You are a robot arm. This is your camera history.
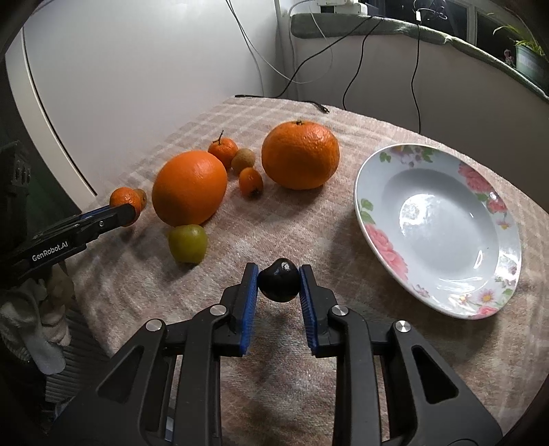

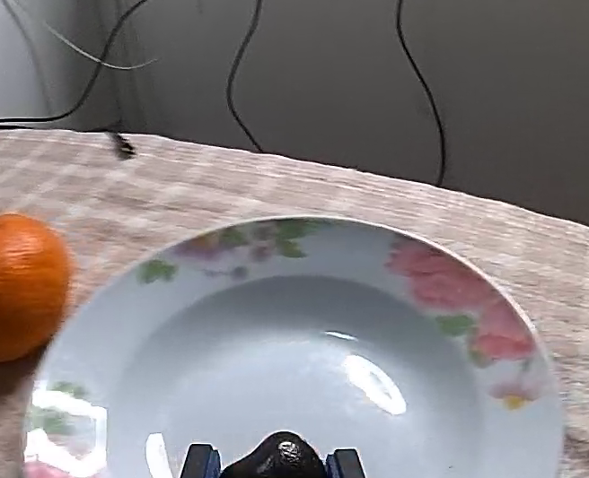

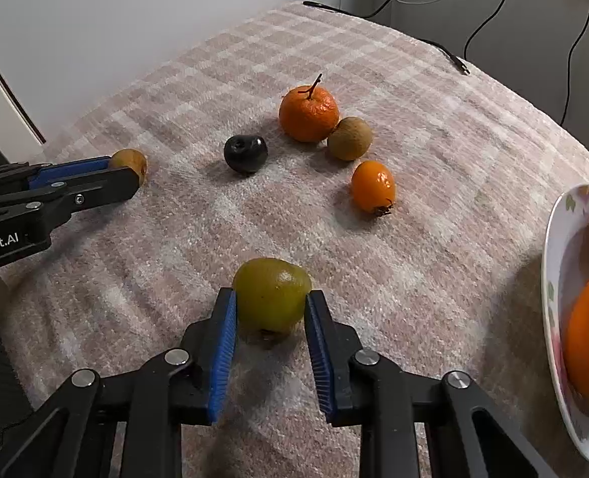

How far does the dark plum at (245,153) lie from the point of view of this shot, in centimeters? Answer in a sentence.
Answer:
It's roughly 16.7 cm from the lens.
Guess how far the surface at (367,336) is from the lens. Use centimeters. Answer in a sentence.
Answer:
It's roughly 13.1 cm from the lens.
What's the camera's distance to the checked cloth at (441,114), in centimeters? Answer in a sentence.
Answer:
It's roughly 20.7 cm from the lens.
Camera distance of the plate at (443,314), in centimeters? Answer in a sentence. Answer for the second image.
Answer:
It's about 20.8 cm away.
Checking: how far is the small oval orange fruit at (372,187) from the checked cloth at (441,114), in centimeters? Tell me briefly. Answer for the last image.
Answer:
11.3 cm
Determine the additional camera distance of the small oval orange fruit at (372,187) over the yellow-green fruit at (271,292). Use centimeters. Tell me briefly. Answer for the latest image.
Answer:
3.8 cm behind.
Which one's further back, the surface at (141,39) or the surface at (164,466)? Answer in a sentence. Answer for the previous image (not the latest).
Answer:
The surface at (141,39) lies farther out.
